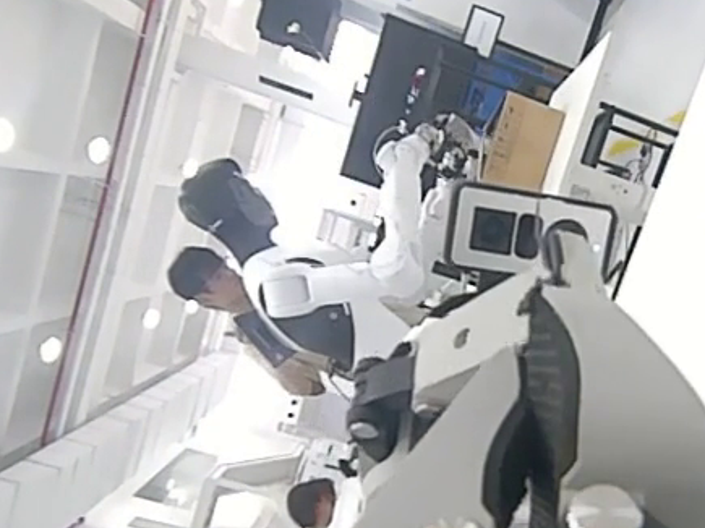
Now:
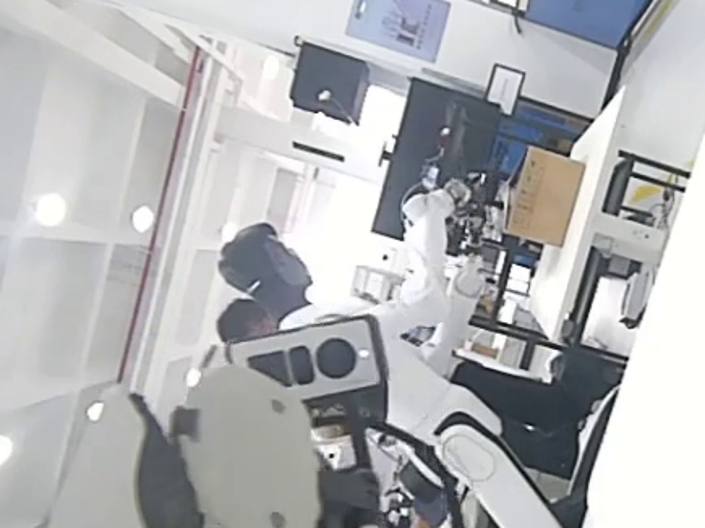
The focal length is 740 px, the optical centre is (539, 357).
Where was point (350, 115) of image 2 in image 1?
[320, 51]
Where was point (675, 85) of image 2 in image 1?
[659, 36]
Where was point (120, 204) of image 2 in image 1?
[74, 133]
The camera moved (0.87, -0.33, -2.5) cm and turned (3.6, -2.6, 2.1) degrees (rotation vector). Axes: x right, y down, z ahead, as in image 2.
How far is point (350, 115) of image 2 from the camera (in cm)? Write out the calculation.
In image 1: (320, 51)
Lens distortion: small
With the camera's turn undone = (320, 51) rotated by (-3.6, 2.6, -2.1) degrees = (351, 115)
Disparity in x = 351 - 350 = 1 px, too small to triangulate
Estimated depth ≈ 477.9 cm
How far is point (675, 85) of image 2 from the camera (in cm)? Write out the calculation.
In image 1: (659, 36)
Lens distortion: small
With the camera's turn undone = (659, 36) rotated by (-3.6, 2.6, -2.1) degrees = (679, 83)
Disparity in x = 679 - 675 = 4 px, too small to triangulate
Estimated depth ≈ 368.5 cm
